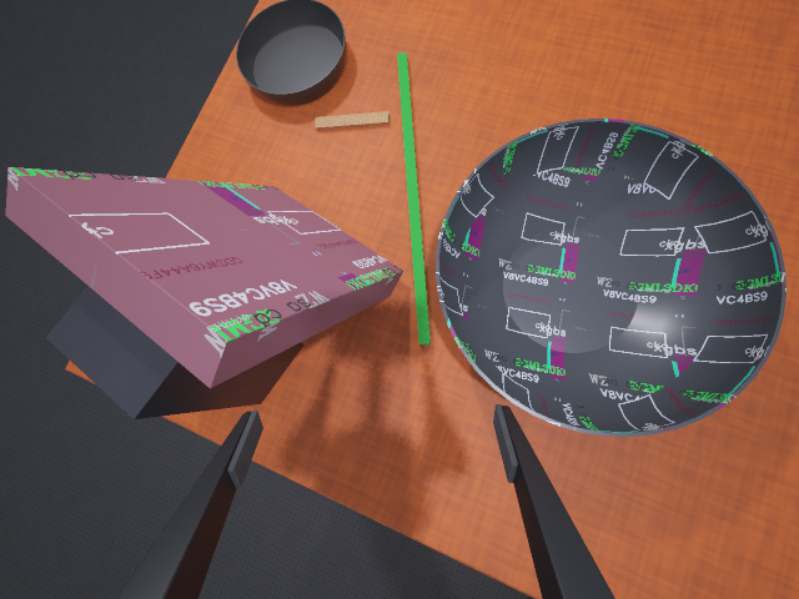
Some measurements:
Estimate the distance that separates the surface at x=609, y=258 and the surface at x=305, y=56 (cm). about 37 cm
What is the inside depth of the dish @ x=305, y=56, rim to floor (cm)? about 2 cm
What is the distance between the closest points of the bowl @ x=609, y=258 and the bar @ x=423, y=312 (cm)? about 4 cm
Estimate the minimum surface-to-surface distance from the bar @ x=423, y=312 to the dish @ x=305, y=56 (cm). about 5 cm
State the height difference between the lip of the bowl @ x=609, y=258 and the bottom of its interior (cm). about 7 cm
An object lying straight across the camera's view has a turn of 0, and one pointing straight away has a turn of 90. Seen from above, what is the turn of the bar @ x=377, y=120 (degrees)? about 0°
